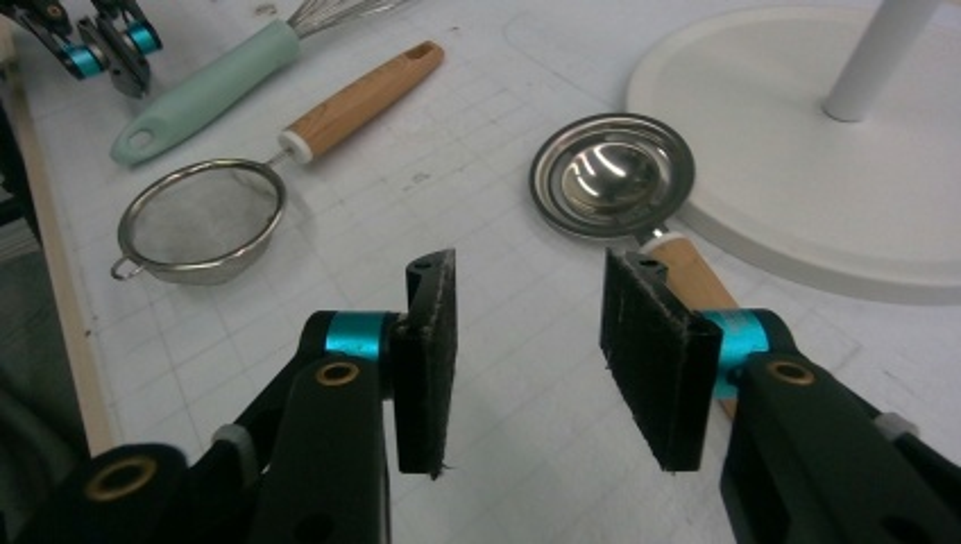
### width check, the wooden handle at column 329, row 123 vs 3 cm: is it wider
No.

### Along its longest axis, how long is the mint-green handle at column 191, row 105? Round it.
About 13 cm.

